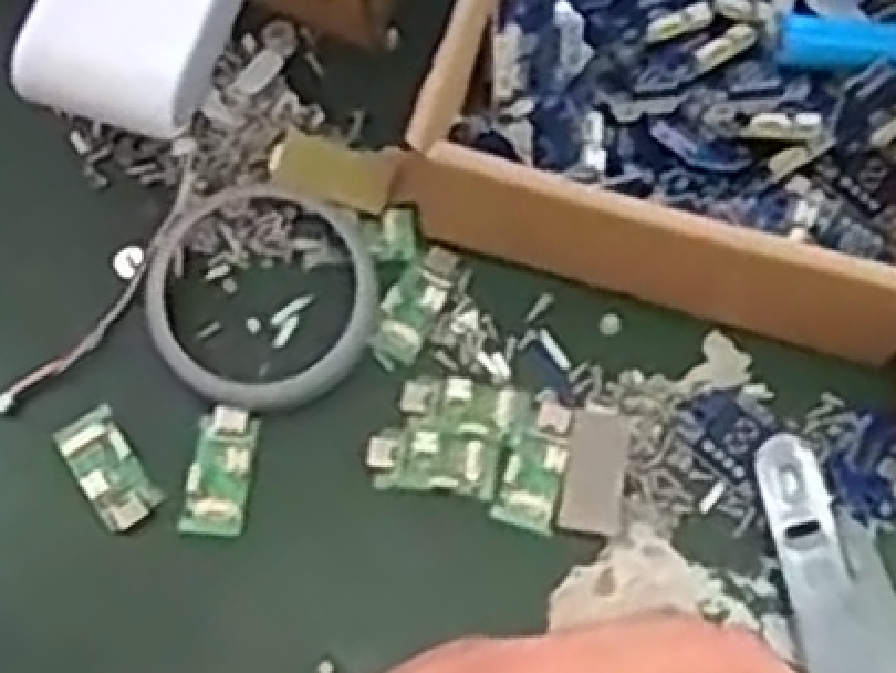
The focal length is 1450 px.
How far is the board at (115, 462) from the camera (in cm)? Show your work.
Endpoints: (75, 421), (142, 525)
Physical size ≈ 3.1 cm
Size in the image = √((142 - 75)² + (525 - 421)²) = 124 px
Depth = focal length × physical size / size in the image = 1450 × 3.1 / 124 = 36.2 cm
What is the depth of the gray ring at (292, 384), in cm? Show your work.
Endpoints: (142, 299), (379, 299)
Physical size ≈ 6.1 cm
Size in the image = 379 - 142 = 237 px
Depth = focal length × physical size / size in the image = 1450 × 6.1 / 237 = 37.3 cm
